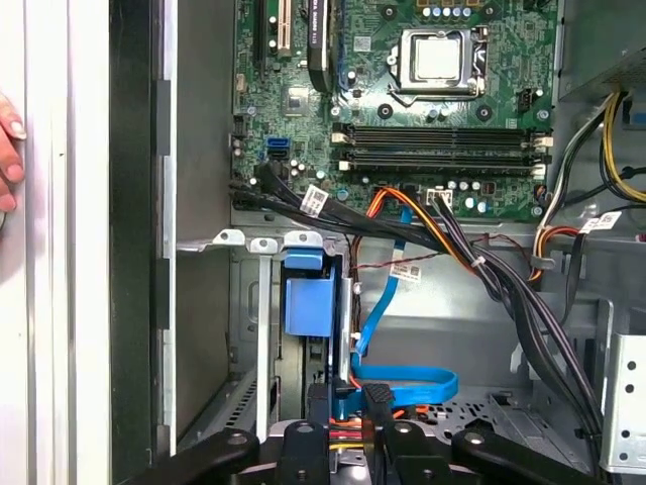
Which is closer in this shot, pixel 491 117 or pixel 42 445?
pixel 491 117

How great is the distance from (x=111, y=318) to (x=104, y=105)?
10.10 inches

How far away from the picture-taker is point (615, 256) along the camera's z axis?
0.222 meters

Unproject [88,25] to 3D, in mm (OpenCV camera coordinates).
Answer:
(-205, -196, 349)

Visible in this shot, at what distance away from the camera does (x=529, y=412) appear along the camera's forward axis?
1.033 ft

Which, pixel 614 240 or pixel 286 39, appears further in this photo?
pixel 286 39

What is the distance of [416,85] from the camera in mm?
305

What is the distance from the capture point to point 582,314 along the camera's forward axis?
1.042 feet

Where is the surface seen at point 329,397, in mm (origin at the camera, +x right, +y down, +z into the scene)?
(3, 60, 161)

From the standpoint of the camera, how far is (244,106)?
32.1cm

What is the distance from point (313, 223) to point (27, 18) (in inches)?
12.98

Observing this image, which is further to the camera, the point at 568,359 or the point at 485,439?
the point at 568,359

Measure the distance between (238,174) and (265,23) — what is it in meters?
0.119

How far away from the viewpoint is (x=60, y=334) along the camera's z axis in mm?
369

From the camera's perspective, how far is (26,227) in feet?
1.197

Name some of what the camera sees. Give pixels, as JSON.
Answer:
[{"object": "blue data cable", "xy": [424, 393]}]

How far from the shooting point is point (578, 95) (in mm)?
298

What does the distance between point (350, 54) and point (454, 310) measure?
8.86 inches
